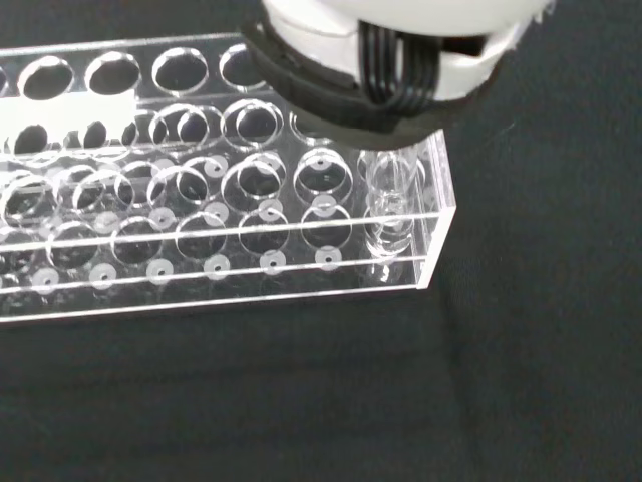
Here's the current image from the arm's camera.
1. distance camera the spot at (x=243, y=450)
The depth is 23.8 cm.
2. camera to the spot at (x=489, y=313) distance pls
Looks like 25.7 cm.
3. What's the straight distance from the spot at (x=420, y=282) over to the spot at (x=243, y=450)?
Around 9.7 cm, point to point.
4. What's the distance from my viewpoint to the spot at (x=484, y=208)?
That's 27.7 cm.
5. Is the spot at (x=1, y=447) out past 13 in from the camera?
no
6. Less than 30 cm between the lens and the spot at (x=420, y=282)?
yes
